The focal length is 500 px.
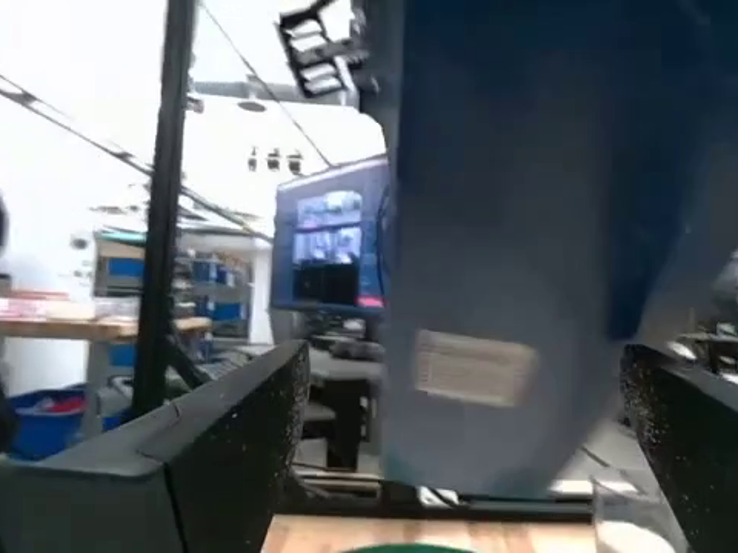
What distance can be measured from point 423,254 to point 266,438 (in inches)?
1.83

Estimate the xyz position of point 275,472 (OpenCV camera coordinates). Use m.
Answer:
(-0.018, 0.039, 0.101)

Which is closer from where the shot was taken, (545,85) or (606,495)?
(545,85)

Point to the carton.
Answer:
(540, 231)

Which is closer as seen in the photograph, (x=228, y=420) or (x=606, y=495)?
(x=228, y=420)

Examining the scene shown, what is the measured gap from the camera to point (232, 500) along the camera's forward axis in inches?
3.22

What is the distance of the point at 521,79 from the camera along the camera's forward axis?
7.6 cm

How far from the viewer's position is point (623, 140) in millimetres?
78

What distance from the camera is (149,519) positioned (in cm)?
6.3

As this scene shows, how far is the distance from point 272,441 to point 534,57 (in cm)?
8.2

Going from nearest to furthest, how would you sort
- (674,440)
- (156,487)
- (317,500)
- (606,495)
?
(156,487)
(674,440)
(606,495)
(317,500)

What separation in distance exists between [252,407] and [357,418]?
1168mm

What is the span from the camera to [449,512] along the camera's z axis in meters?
0.74

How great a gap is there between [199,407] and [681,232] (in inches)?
3.44

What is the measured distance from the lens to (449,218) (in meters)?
0.09

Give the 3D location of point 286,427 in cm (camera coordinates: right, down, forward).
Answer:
(-1.6, 3.1, 10.4)

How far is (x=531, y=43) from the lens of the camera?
2.87 inches

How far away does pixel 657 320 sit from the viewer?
0.10 meters
